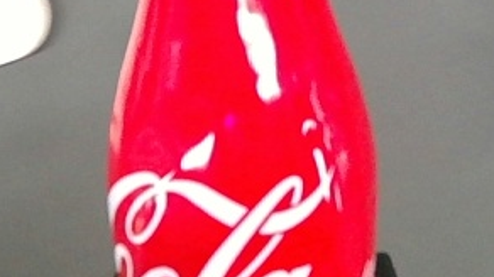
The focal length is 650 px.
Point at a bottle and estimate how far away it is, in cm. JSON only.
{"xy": [242, 200], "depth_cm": 10.1}
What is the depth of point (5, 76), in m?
0.48
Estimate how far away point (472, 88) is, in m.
0.54
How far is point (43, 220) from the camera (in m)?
0.51
